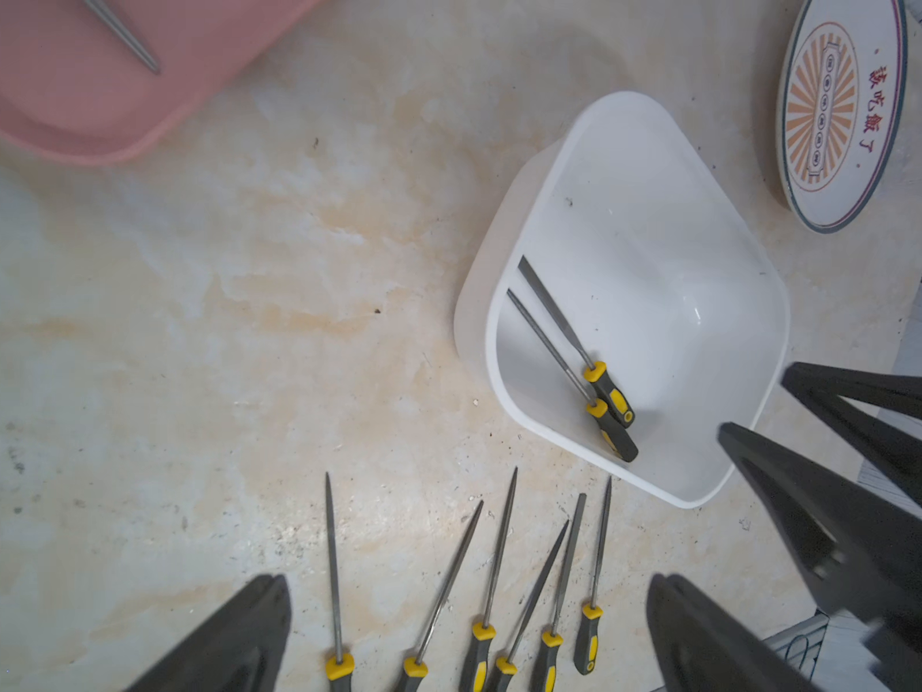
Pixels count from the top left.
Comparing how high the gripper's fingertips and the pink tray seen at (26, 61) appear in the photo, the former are lower.
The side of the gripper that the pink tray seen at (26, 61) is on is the left.
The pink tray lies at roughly 0.138m from the camera.
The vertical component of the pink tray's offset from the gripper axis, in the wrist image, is 0.115m up.
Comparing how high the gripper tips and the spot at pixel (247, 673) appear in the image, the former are higher.
